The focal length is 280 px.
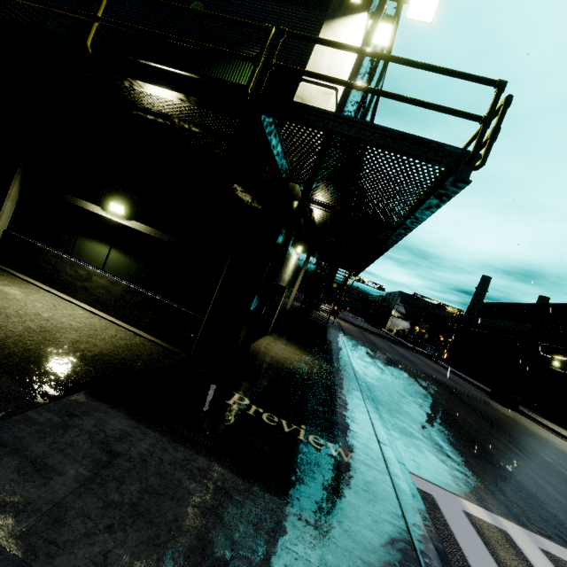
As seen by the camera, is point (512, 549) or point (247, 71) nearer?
point (512, 549)

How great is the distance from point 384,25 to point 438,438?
12.0 metres

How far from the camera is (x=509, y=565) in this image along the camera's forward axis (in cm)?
450

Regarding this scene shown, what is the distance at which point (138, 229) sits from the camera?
7879mm

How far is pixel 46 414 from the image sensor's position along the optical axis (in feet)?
11.4

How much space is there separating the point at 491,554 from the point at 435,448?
12.3ft

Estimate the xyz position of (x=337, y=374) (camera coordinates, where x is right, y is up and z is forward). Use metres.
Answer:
(2.13, -3.56, 11.10)

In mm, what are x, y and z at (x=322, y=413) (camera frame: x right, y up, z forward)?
(946, -3115, 6805)

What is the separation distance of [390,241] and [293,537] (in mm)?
6611

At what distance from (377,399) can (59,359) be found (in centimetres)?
1008

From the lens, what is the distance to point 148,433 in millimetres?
3826

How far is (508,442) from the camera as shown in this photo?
40.4 feet

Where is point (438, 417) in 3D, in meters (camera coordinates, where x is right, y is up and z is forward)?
(6.45, -5.57, 11.77)

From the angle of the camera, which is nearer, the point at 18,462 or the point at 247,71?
the point at 18,462

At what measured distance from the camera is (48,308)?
6.86m

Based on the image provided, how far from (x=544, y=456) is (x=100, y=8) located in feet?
66.2

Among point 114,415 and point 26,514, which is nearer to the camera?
point 26,514

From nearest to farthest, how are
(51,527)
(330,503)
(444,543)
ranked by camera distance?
(51,527)
(330,503)
(444,543)

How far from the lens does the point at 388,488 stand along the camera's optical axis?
15.7 feet

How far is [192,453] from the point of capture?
379 centimetres

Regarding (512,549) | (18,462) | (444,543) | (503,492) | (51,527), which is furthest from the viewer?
(503,492)

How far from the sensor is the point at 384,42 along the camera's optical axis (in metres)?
7.71

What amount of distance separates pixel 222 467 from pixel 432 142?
5.12 meters
